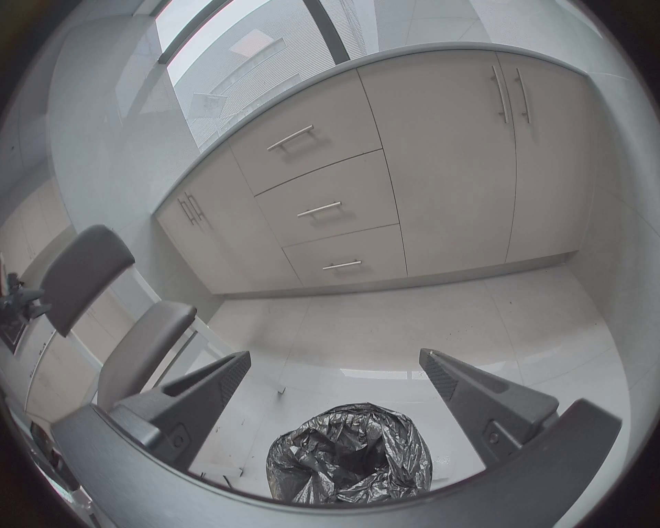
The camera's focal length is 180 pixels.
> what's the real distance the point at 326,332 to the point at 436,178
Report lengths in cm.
It comes to 66.7 centimeters.
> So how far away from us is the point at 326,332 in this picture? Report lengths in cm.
70.7 centimeters.
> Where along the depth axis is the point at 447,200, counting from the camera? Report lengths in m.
The camera is 0.431 meters from the point at 447,200.
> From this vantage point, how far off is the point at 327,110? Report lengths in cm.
The depth is 36.7 centimeters.
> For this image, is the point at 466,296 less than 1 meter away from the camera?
yes
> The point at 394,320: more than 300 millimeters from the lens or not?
yes
